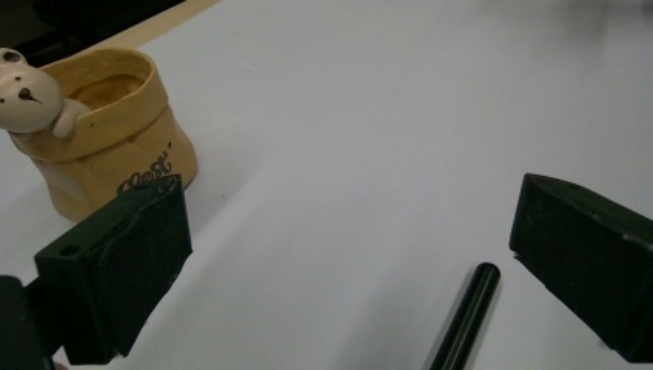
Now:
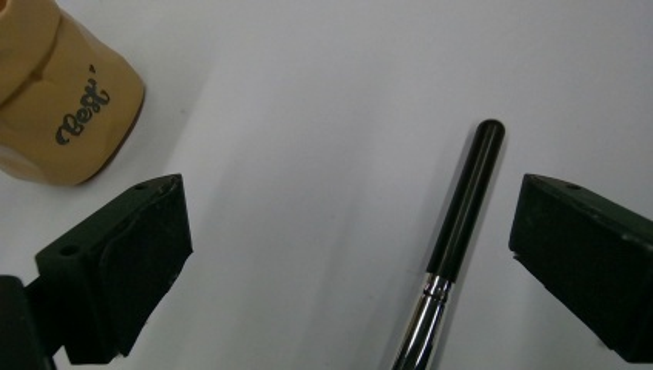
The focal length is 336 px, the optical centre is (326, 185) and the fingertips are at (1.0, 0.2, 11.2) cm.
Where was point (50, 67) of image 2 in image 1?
[143, 135]
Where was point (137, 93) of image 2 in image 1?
[191, 172]
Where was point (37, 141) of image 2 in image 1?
[103, 187]
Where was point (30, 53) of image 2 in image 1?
[135, 122]
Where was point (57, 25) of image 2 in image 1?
[162, 110]
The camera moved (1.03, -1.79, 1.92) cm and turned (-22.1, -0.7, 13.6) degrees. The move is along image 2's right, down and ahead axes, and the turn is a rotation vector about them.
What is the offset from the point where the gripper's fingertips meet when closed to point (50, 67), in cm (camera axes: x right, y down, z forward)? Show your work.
Same point in image 1: (143, 135)
Lens distortion: small
Corrected for the turn = (143, 135) rotated by (22.1, 0.7, -13.6) degrees = (104, 42)
Shift in x = 104 − 50 = 54 px
Pixels from centre = 104 − 326 = -222 px
Depth = (focal length × move right − pixels from centre × move ahead) / shift = (336 × 1.03 − (-222) × 1.92) / 54 = (346.08 − (-426.24)) / 54 = 772.32 / 54 = 14.3 cm
Right of the camera ≈ -11.9 cm
Down from the camera ≈ -5.1 cm
Offset = (right, down, depth) − fingertips = (-11.9, -5.1, 14.3) − (1.0, 0.2, 11.2) = (-12.9, -5.3, 3.1) cm
Would closing now pinch that exact spot? no
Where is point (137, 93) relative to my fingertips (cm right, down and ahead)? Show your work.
Same point in image 1: (191, 172)
Lens distortion: small
Corrected for the turn = (191, 172) rotated by (22.1, 0.7, -13.6) degrees = (171, 71)
Shift in x = 171 − 137 = 34 px
Pixels from centre = 171 − 326 = -155 px
Depth = (focal length × move right − pixels from centre × move ahead) / shift = (336 × 1.03 − (-155) × 1.92) / 34 = (346.08 − (-297.6)) / 34 = 643.68 / 34 = 18.9 cm
Right of the camera = (x − centre x) × depth / focal length = (137 − 326) × 18.9 / 336 = -10.6 cm
Down from the camera = (y − centre y) × depth / focal length = (93 − 185) × 18.9 / 336 = -5.2 cm
Offset = (right, down, depth) − fingertips = (-10.6, -5.2, 18.9) − (1.0, 0.2, 11.2) = (-11.6, -5.4, 7.7) cm
Would closing now pinch that exact spot? no
